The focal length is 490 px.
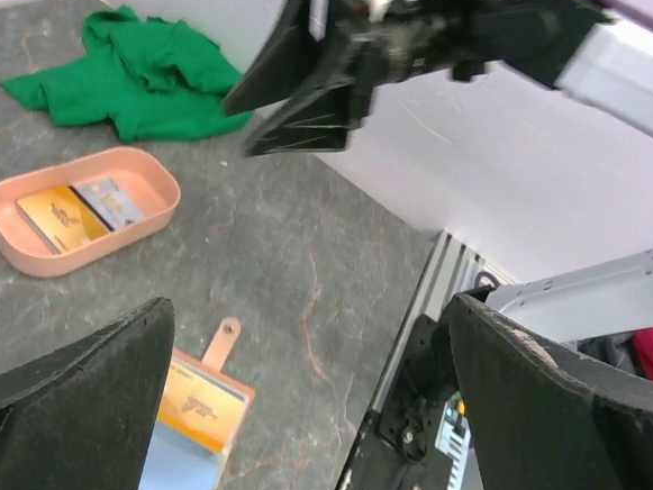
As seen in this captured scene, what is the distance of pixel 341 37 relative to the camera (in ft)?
1.02

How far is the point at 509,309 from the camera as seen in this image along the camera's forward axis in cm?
47.2

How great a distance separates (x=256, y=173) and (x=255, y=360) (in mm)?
291

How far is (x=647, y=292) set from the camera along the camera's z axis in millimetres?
389

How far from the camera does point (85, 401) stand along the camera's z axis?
90 mm

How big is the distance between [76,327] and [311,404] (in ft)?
0.81

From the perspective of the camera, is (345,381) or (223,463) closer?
(223,463)

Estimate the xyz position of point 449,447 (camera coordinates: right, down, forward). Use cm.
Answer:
(14.2, 23.6, 56.7)

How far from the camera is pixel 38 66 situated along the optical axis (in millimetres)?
623

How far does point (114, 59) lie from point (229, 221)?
0.30m

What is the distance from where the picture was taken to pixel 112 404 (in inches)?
3.99

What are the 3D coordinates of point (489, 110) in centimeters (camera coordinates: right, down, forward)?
(23.0, -19.0, 69.2)

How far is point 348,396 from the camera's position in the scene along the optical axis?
548 millimetres

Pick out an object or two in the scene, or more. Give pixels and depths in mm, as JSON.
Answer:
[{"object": "cloth", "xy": [135, 74], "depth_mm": 678}, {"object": "pink tray", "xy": [46, 262], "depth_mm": 436}]

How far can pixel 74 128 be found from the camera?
1.934 ft

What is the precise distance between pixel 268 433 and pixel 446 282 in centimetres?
38.8

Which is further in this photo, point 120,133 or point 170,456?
point 120,133

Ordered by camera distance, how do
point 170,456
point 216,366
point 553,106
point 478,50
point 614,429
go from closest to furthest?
1. point 614,429
2. point 478,50
3. point 170,456
4. point 216,366
5. point 553,106
